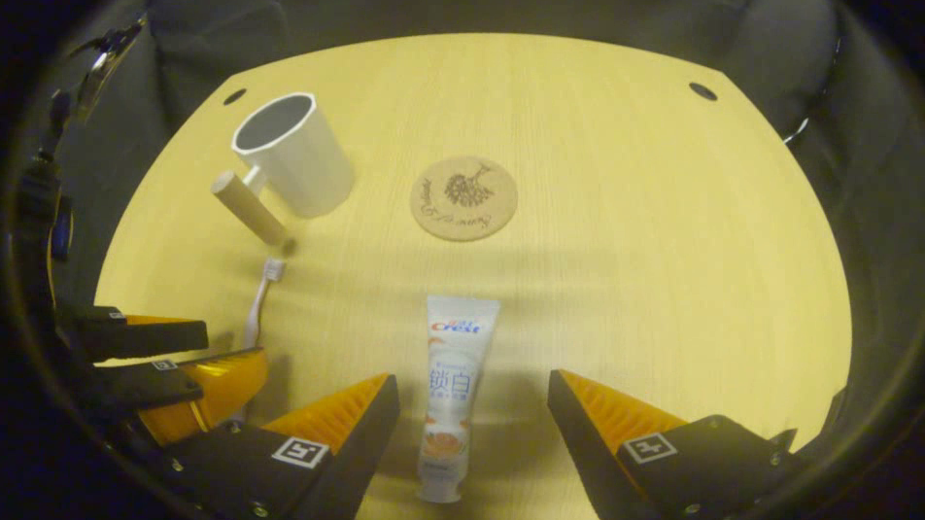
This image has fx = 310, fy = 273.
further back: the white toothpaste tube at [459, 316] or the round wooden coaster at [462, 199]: round wooden coaster
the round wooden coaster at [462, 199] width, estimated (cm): 9.6
